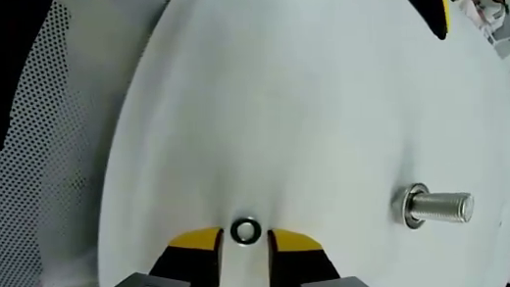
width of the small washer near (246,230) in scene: 1.8 centimetres
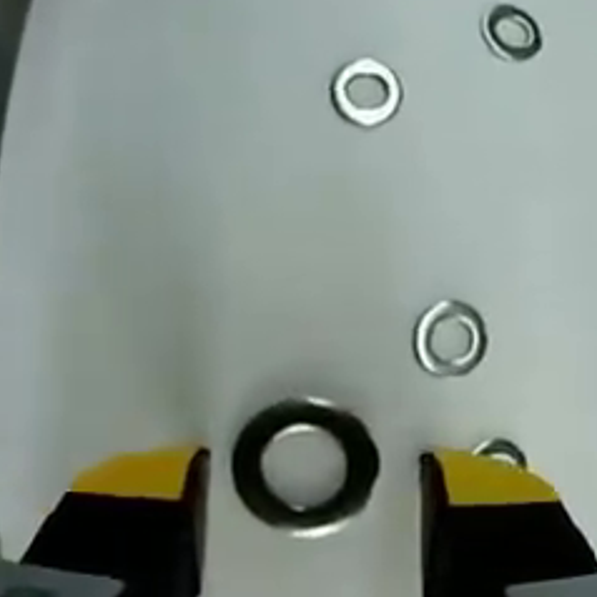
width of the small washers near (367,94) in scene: 1.9 centimetres
